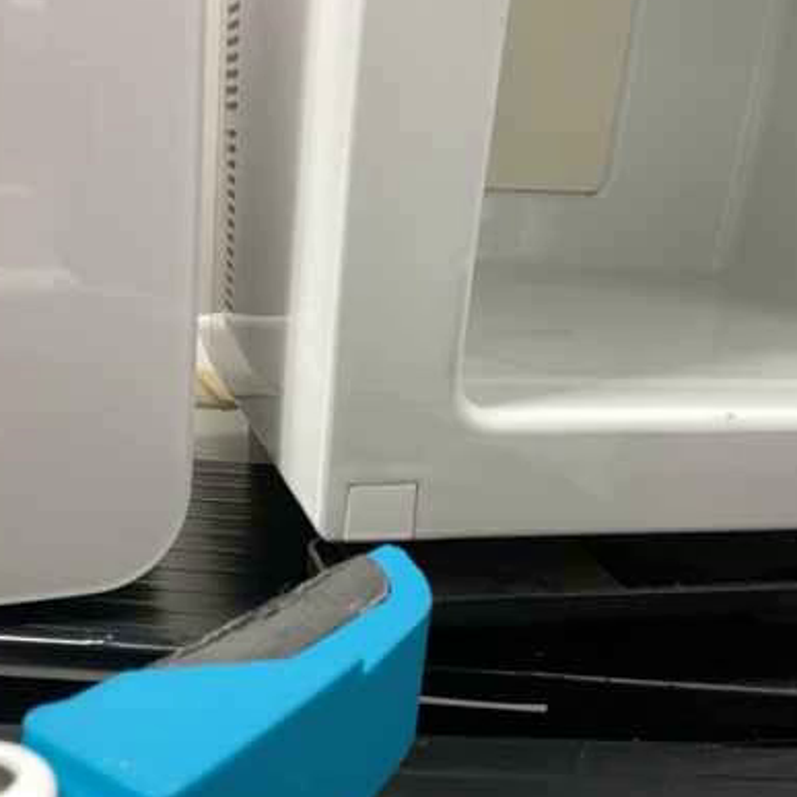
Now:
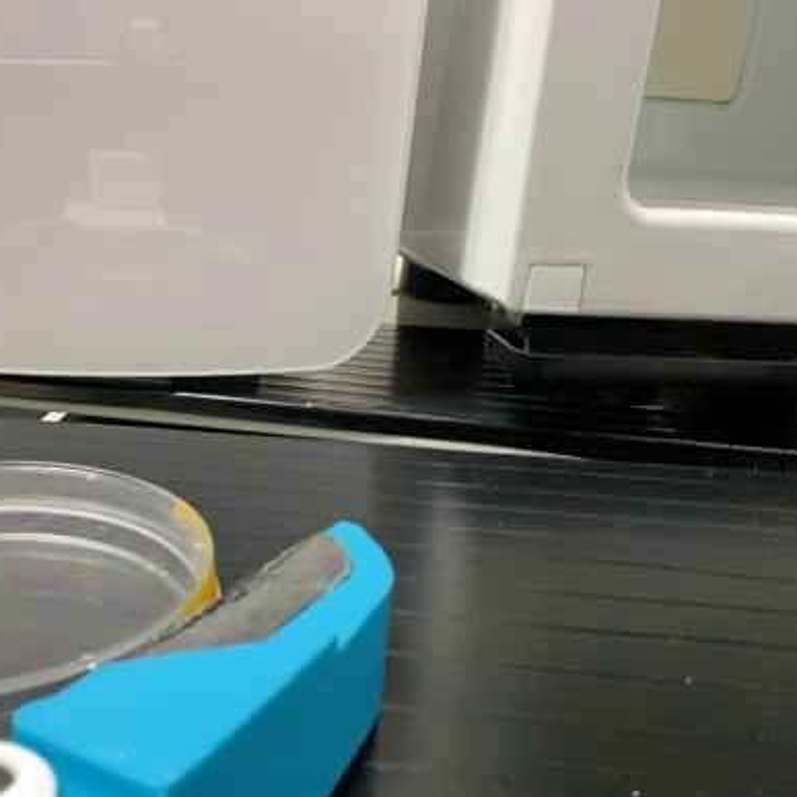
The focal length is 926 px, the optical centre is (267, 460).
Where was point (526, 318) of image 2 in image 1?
[349, 545]
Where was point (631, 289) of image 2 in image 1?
[473, 507]
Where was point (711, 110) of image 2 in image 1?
[577, 202]
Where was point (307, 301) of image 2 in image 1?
[83, 513]
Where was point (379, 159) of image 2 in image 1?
[158, 345]
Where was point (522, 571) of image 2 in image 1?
out of view
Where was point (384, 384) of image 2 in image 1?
[193, 593]
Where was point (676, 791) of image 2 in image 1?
out of view
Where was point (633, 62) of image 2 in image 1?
[457, 245]
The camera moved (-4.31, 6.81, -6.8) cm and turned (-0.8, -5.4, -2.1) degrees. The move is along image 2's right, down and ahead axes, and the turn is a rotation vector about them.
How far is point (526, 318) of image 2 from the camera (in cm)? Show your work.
Match in image 1: (349, 545)
Lens distortion: small
Without the rotation = (349, 545) rotated by (0.8, 5.4, 2.1) degrees = (435, 538)
Parallax in y = 538 - 318 = 220 px
Pixels from centre = 538 - 460 = 78 px
Depth = (focal length × move down - pixels from centre × move ahead) / parallax = (926 × 6.81 - 78 × (-6.8)) / 220 = (6306.06 - (-530.4)) / 220 = 6836.46 / 220 = 31.1 cm
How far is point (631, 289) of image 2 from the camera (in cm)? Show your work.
Match in image 1: (473, 507)
Lens distortion: small
Without the rotation = (473, 507) rotated by (0.8, 5.4, 2.1) degrees = (565, 504)
Parallax in y = 504 - 289 = 215 px
Pixels from centre = 504 - 460 = 44 px
Depth = (focal length × move down - pixels from centre × move ahead) / parallax = (926 × 6.81 - 44 × (-6.8)) / 215 = (6306.06 - (-299.2)) / 215 = 6605.26 / 215 = 30.7 cm
